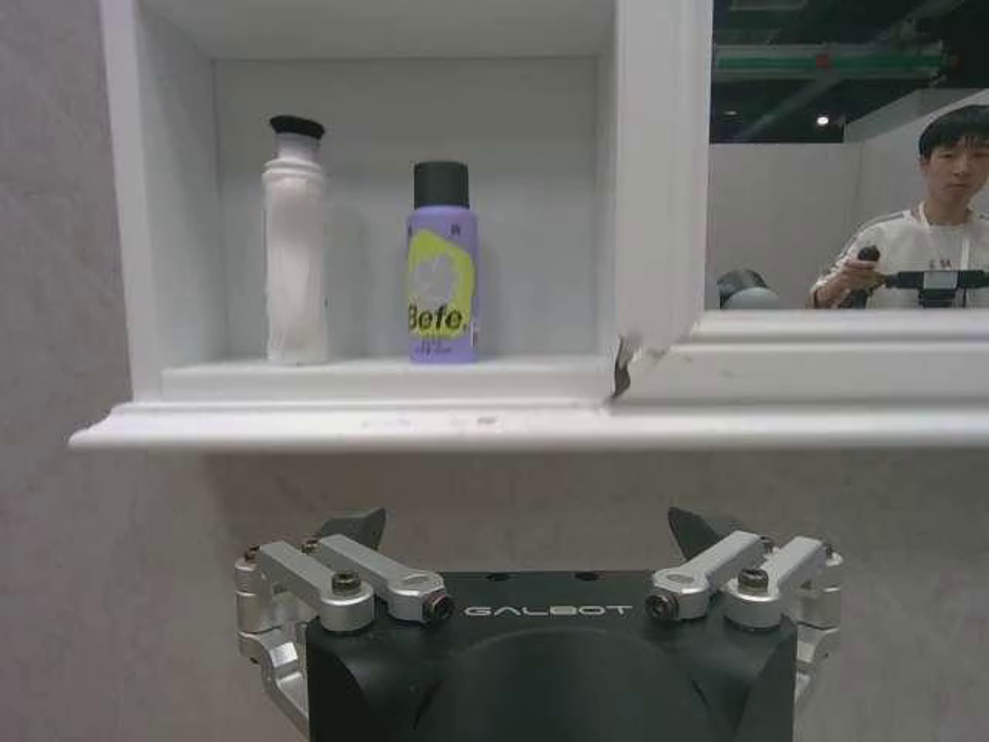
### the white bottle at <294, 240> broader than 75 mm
no

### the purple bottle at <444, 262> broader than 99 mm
no

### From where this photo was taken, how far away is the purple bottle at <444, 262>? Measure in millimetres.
365 mm

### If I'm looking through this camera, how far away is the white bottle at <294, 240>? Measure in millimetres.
360 mm

